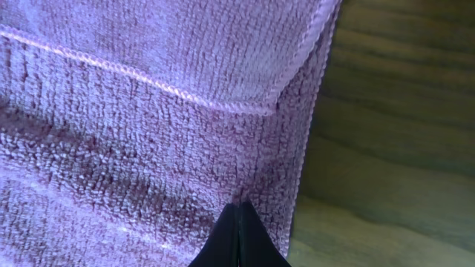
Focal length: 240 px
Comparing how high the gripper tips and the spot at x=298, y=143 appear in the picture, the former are lower.
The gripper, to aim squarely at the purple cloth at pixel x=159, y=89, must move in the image up.
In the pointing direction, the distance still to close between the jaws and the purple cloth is 2.4 centimeters.
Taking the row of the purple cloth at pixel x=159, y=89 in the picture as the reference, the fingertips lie below it.
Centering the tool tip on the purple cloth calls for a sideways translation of 3.1 centimeters to the left.
